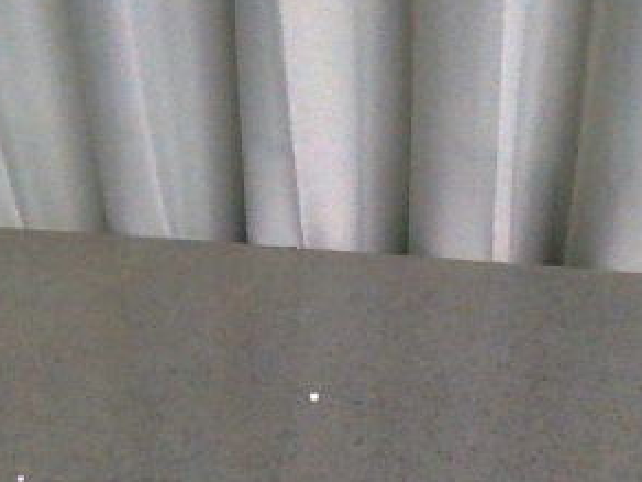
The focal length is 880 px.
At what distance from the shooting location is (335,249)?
2.381 ft

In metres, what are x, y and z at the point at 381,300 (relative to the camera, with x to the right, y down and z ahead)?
(0.046, 0.045, 0.655)

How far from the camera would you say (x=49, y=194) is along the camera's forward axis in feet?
2.422

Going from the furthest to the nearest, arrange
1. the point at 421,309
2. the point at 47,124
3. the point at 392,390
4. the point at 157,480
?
1. the point at 47,124
2. the point at 421,309
3. the point at 392,390
4. the point at 157,480

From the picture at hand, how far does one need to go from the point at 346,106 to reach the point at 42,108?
23.7 cm

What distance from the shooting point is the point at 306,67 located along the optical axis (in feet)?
2.103

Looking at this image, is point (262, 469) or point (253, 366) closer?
point (262, 469)

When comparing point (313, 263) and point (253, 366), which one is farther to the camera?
point (313, 263)

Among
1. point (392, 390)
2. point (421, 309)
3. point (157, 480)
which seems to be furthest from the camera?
point (421, 309)

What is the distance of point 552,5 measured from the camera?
0.621 m

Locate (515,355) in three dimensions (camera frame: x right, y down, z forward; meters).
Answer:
(0.130, 0.077, 0.577)

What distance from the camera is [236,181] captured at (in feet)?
2.355

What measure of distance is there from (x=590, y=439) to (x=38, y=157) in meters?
0.480

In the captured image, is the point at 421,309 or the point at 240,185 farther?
the point at 240,185

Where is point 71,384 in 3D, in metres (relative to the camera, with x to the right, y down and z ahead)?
(-0.159, 0.092, 0.562)

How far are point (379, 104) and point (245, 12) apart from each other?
0.389ft

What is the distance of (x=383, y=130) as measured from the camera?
0.684m

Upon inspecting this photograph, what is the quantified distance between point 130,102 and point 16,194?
0.456ft

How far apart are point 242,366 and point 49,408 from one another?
0.403 feet

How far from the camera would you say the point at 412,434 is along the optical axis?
1.640 feet

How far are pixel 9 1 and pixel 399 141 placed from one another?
0.302 m

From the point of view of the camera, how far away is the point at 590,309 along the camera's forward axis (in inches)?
25.03

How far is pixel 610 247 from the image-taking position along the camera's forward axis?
0.666 m
